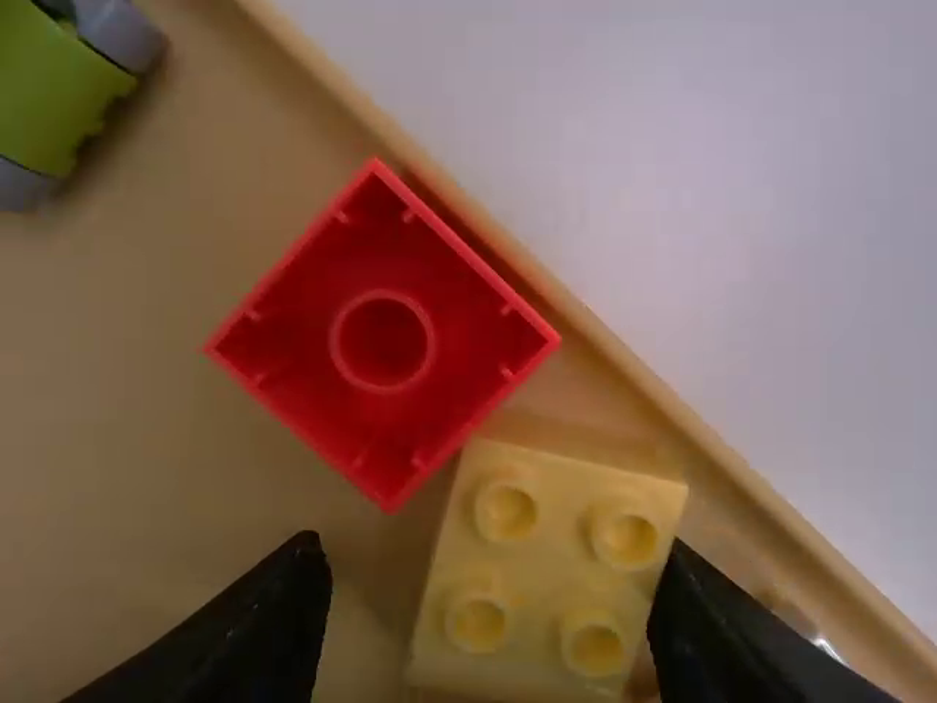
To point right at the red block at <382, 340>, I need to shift 1.4 cm to the left and 4.1 cm up.
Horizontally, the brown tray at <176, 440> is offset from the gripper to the left.
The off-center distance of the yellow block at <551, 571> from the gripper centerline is 0.9 cm to the right.
